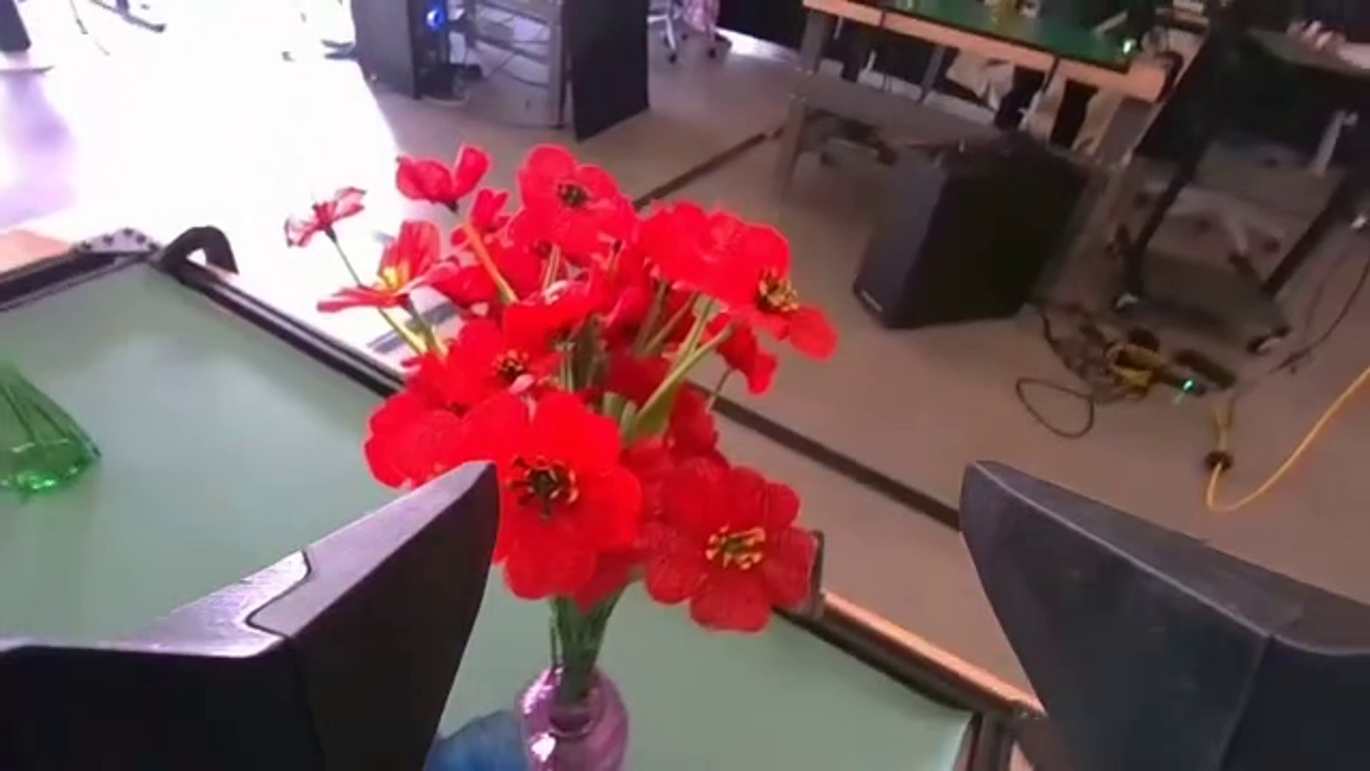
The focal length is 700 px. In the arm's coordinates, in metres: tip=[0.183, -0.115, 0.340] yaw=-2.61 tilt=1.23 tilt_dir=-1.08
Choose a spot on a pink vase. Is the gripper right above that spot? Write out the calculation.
Pink vase: at (579, 731)
Spot straight below the gripper: below the picture
Error right in the picture ≈ -0.029 m
Error up in the picture ≈ 0.069 m
Picture right, in the arm's axes = (cos(yaw), sin(yaw)) = (cos(-2.61), sin(-2.61)) = (-0.862, -0.507)
Picture up, in the arm's axes = (-sin(yaw), cos(yaw)) = (0.507, -0.862)
Move = error right * picture right + error up * picture up = -0.029 * (-0.862, -0.507) + 0.069 * (0.507, -0.862) = (0.060, -0.045) m
Target = tip + move = (0.183, -0.115) + (0.060, -0.045) = (0.243, -0.160) m
Distance to move = sqrt(0.060^2 + (-0.045)^2) = 0.075 m
Lined up (within 0.02 m)? 0.075 >= 0.02, so no
